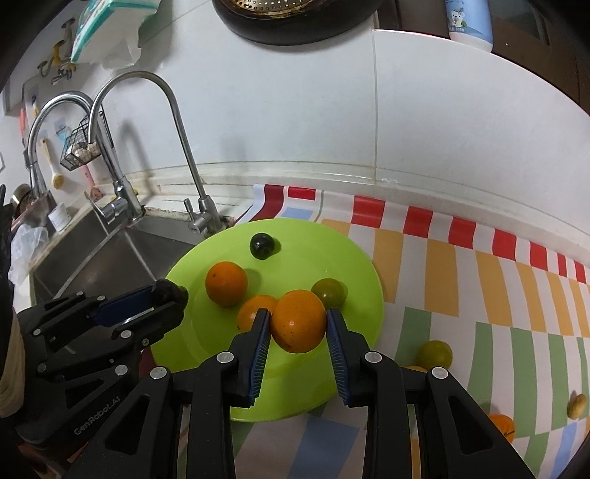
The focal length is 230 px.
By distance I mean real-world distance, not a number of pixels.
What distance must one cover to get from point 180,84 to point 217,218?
0.826 ft

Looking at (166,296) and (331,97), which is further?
(331,97)

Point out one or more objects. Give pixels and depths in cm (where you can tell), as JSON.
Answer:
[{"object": "green fruit", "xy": [434, 353], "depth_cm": 13.2}, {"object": "small yellow fruit", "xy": [577, 405]}, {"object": "lime-green plate", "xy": [354, 258], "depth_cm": 21.4}, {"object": "orange", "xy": [299, 321], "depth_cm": 10.4}]

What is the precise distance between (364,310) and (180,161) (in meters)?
0.435

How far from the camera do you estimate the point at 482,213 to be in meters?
0.224

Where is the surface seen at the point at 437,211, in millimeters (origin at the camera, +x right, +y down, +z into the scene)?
(181, -55, 253)

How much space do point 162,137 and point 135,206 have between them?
164 mm

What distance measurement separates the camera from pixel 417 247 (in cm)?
24.2

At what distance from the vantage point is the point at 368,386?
0.064 m

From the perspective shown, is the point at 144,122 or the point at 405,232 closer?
the point at 405,232

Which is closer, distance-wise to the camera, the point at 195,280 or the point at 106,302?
the point at 106,302

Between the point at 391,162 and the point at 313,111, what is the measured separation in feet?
0.389

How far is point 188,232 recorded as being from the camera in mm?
343

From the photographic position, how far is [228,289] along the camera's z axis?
7.40 inches

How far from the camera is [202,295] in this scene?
215 mm

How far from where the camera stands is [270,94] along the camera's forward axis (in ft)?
0.811

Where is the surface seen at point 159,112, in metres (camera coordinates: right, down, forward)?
(-0.273, -0.276, 0.319)

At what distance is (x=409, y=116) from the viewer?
0.206 metres
